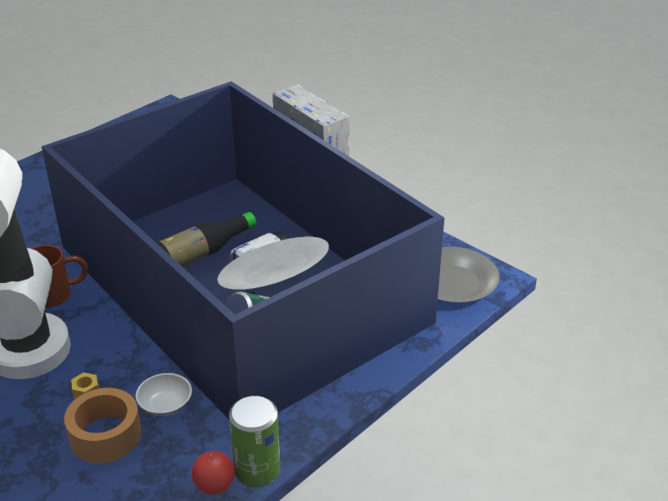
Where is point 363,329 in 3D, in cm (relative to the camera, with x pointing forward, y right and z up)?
(150.3, 4.7, -12.4)

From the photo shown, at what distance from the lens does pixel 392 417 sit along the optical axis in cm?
260.5

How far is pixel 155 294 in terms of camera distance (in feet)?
4.909

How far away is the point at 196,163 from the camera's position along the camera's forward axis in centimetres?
190.0

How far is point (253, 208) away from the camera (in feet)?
6.242

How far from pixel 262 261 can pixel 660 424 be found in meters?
1.456

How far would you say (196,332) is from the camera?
1419 mm

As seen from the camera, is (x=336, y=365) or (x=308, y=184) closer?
(x=336, y=365)

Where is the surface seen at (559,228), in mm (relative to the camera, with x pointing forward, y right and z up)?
(3316, 783, 77)

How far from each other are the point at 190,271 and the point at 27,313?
35.8 cm

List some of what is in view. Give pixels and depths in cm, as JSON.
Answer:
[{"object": "bowl", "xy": [164, 394], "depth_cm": 148.8}, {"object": "nut", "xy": [83, 382], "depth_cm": 150.2}]

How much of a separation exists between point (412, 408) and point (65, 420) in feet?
4.585

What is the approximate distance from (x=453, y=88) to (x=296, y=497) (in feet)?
7.537

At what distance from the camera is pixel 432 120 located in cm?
392.7

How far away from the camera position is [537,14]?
4.798 metres

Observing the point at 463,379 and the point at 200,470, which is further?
the point at 463,379

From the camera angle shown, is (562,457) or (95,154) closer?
(95,154)

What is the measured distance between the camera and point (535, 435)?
255.2 cm
